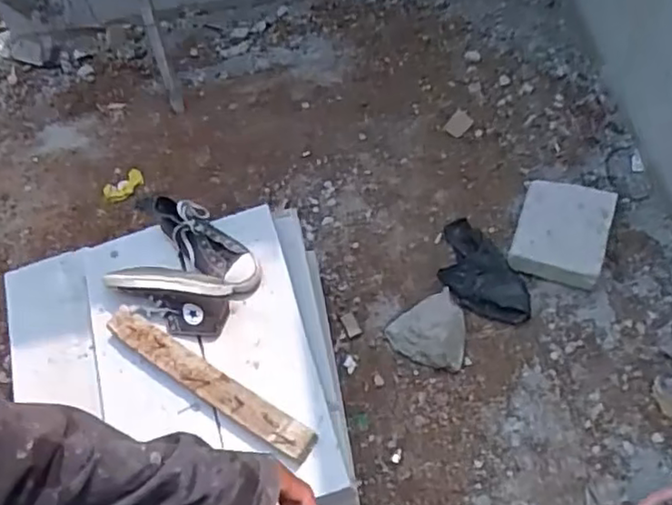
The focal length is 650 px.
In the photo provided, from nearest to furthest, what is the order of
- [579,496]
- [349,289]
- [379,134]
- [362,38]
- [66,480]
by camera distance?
1. [66,480]
2. [579,496]
3. [349,289]
4. [379,134]
5. [362,38]

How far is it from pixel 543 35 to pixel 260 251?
121.1 cm

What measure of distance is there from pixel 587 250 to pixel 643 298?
0.192 meters

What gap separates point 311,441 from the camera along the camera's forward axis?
107.9 cm

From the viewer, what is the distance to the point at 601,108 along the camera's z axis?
181.8 centimetres

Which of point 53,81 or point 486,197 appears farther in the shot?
point 53,81

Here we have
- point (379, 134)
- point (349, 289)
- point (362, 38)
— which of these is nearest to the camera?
point (349, 289)

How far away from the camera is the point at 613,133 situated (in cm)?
179.2

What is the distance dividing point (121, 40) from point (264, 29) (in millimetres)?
470

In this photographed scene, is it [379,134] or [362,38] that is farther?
[362,38]

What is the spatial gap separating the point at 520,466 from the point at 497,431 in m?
0.081

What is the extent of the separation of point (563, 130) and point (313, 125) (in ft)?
2.221

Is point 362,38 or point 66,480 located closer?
point 66,480

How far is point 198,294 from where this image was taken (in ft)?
3.932

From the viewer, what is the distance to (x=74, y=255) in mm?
1412

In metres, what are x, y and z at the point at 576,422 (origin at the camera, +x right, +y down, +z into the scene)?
(0.508, 0.360, 1.368)

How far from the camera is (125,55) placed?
211.8 centimetres

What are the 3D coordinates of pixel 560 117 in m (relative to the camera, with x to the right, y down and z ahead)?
(0.616, -0.370, 1.774)

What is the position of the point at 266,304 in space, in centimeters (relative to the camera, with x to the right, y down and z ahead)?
(-13.1, 9.9, 122.3)

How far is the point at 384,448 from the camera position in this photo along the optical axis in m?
1.372

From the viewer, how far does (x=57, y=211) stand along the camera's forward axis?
1776 millimetres

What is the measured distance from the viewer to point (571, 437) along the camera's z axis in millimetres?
1357

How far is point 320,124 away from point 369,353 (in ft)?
2.217
